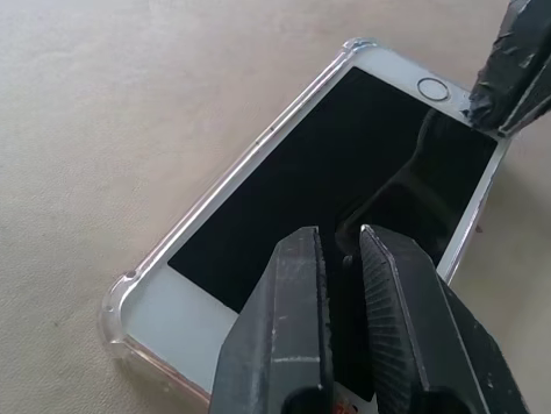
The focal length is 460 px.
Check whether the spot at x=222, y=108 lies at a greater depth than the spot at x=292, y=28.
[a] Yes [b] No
[b] No
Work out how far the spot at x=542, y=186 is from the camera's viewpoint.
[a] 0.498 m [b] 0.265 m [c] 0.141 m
[c] 0.141 m
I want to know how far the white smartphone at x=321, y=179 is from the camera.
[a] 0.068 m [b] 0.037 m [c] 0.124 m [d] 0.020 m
[c] 0.124 m
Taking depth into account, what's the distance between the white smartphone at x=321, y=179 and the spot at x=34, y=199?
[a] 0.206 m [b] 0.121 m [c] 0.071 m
[c] 0.071 m
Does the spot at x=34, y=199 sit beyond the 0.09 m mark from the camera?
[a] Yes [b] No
[a] Yes
